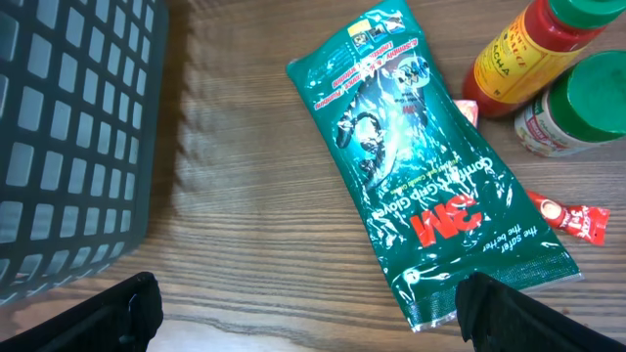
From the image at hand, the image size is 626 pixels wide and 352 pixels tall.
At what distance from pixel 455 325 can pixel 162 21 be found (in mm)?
455

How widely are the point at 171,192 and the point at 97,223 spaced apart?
9.9 centimetres

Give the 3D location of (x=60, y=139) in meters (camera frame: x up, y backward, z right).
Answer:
(0.027, -0.224, -0.181)

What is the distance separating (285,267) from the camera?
0.328 meters

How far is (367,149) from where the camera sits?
1.006 feet

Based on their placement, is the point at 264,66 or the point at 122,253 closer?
the point at 122,253

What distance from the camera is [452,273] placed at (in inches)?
10.69

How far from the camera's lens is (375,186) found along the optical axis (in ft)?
0.994

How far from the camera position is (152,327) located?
0.091 meters

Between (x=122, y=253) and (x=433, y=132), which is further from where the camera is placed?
(x=122, y=253)

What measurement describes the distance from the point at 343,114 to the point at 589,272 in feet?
0.890

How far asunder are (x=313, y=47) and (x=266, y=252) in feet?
0.769

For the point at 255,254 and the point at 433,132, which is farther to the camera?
the point at 255,254

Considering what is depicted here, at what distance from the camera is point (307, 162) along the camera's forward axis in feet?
1.121

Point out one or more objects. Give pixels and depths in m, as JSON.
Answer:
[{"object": "green glove packet", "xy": [421, 186], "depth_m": 0.285}]

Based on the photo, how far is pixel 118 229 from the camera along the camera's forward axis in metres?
0.292

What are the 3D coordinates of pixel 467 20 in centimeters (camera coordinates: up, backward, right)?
(17.1, -34.2, 16.6)

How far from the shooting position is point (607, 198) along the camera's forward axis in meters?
0.297
